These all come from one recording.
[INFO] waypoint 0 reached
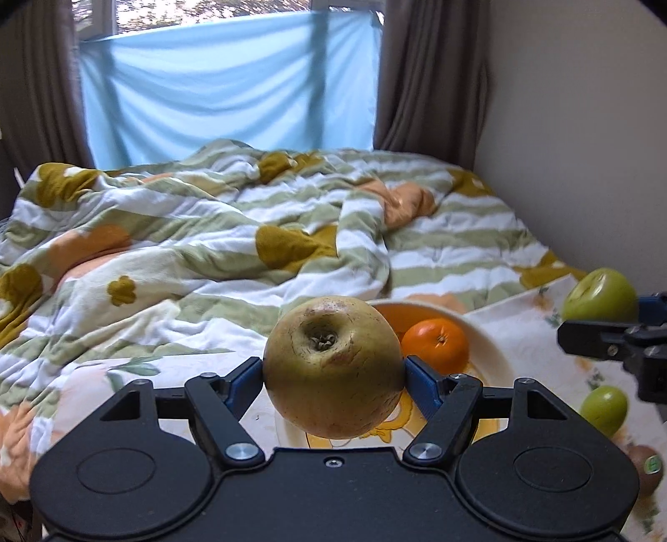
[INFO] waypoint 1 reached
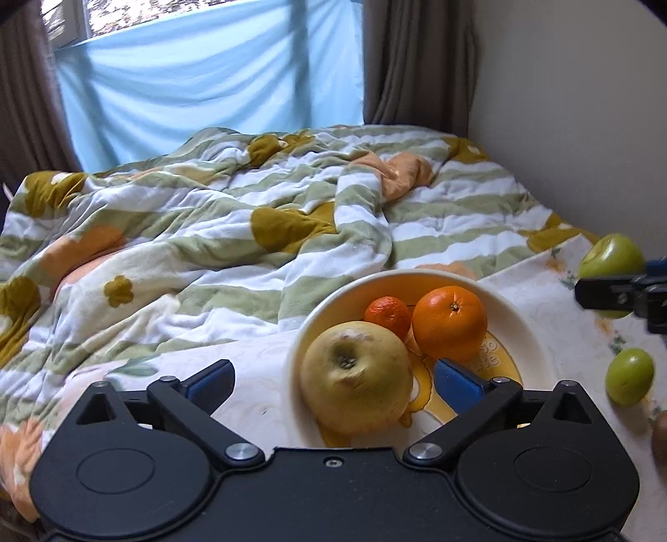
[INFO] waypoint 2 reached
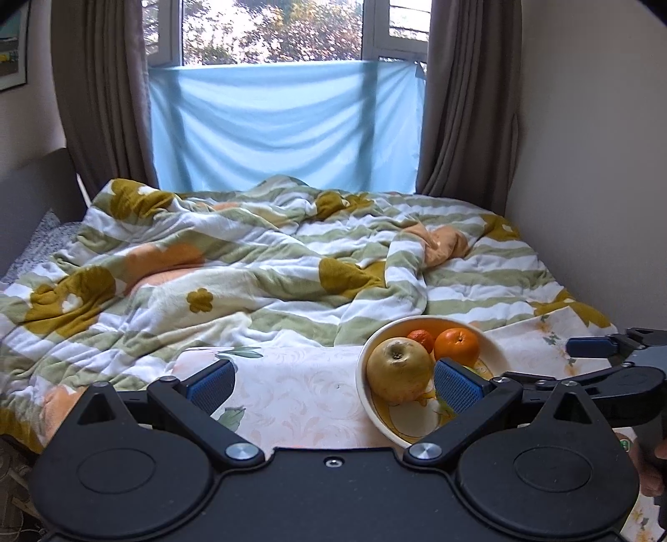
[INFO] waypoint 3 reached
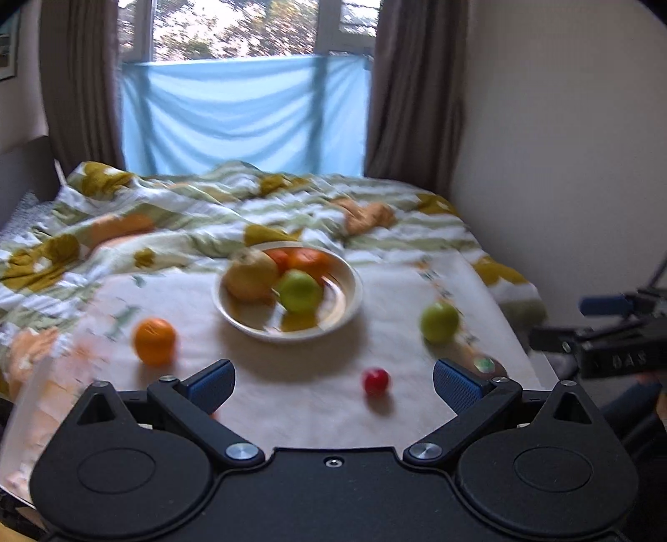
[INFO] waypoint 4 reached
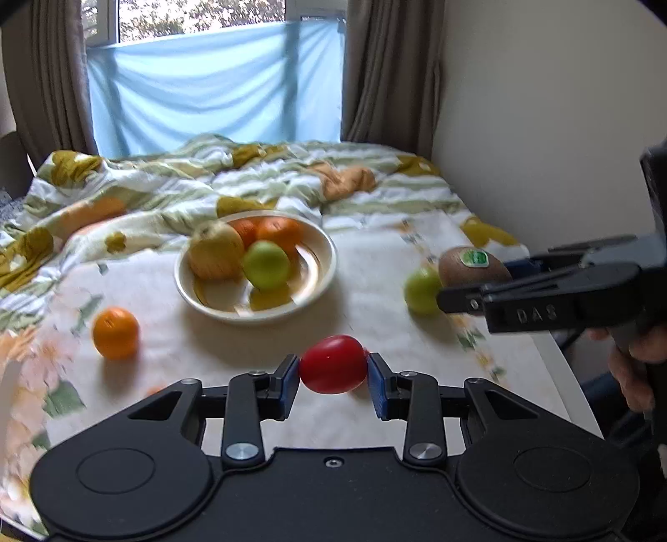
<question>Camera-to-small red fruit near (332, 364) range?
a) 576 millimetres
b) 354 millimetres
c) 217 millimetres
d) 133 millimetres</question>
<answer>d</answer>
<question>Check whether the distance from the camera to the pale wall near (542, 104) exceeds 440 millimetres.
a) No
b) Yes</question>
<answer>b</answer>
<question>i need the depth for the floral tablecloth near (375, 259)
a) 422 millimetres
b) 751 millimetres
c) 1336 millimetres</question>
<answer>a</answer>
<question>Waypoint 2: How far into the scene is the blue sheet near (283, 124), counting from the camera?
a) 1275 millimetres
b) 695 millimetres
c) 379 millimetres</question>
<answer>a</answer>
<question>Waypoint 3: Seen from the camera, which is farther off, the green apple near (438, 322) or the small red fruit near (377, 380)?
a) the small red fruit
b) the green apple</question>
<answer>b</answer>
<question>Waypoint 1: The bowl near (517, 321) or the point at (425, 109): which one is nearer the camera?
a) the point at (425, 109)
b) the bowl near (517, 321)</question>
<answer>b</answer>
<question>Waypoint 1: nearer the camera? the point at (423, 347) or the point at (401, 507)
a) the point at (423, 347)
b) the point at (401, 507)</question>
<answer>b</answer>
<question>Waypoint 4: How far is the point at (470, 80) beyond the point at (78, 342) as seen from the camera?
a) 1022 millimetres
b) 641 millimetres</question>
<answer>b</answer>
